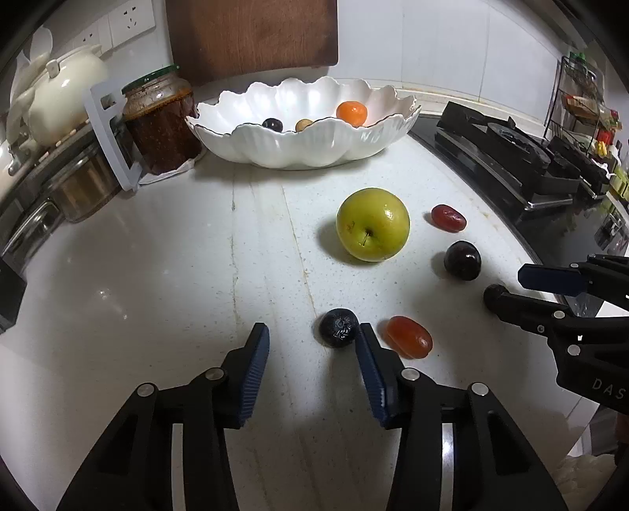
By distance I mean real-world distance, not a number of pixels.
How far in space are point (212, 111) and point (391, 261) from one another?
11.96 inches

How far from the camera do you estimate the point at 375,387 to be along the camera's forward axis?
0.077 m

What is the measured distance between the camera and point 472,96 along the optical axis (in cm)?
39.2

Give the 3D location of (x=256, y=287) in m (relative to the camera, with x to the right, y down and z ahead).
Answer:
(-0.037, 0.013, 0.158)

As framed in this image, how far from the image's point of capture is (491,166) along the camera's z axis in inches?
8.95

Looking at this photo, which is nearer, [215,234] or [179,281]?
[179,281]

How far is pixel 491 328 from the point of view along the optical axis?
0.126 m

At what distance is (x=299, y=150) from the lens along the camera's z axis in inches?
7.37

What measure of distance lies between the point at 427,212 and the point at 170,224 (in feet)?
0.796

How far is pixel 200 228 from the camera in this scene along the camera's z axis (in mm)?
197

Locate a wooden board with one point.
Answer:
[251,35]

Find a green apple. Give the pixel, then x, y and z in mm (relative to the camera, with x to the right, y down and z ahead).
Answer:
(372, 224), at (35, -25, 136)

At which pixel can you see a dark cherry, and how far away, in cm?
(462, 260), 13.9 cm

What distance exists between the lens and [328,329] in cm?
12.6

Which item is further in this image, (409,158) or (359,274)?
(409,158)

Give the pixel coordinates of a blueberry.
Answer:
[337,332]

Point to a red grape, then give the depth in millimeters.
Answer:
(448, 217), 174 millimeters

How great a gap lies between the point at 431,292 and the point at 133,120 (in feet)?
1.178

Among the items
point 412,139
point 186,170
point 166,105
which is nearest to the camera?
point 166,105

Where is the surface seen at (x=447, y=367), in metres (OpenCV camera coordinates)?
(0.079, 0.059, 0.116)

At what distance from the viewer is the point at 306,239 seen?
0.181m

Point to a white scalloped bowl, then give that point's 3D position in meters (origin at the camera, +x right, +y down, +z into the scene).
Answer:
(307, 145), at (-0.004, -0.099, 0.180)

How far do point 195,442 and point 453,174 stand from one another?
0.318 metres
